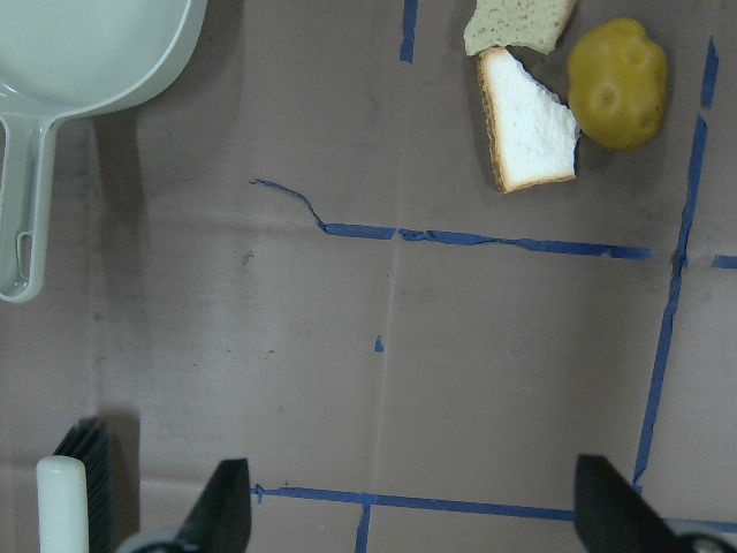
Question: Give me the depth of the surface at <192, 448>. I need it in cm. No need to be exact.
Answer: The depth is 48 cm.

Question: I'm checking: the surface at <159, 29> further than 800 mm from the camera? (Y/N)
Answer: N

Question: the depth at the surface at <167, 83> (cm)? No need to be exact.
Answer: About 41 cm.

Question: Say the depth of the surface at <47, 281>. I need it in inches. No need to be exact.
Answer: Maybe 18 in.

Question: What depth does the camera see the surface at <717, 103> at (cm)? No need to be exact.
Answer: Maybe 42 cm.

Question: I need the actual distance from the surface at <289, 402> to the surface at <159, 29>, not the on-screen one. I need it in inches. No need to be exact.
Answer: ~13 in

